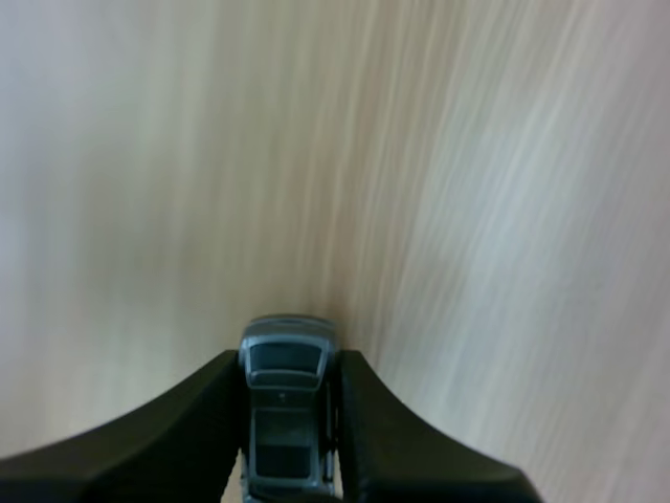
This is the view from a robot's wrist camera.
What depth would a depth sensor at the camera report for point (503, 344)?
(A) 20.4 cm
(B) 12.6 cm
Answer: (B)
Compute the depth of point (633, 208) in camera coordinates.
(A) 11.6 cm
(B) 7.6 cm
Answer: (A)
What is the direct line distance between point (633, 208) and the car seen at (285, 410)?
(A) 18.8 cm
(B) 11.2 cm
(C) 31.5 cm
Answer: (B)
Does the gap between the lens and the car seen at (285, 410) exceed 20 cm?
(A) Yes
(B) No
Answer: (B)
I'd like to know which is nearer the camera: point (473, 408) or point (250, 163).
(A) point (473, 408)
(B) point (250, 163)
Answer: (B)
Depth to point (325, 461), please.
(A) 10.1 cm
(B) 5.7 cm
Answer: (A)
If I'm looking through this camera, how far away is point (106, 294)?
(A) 12.1 cm
(B) 25.7 cm
Answer: (A)
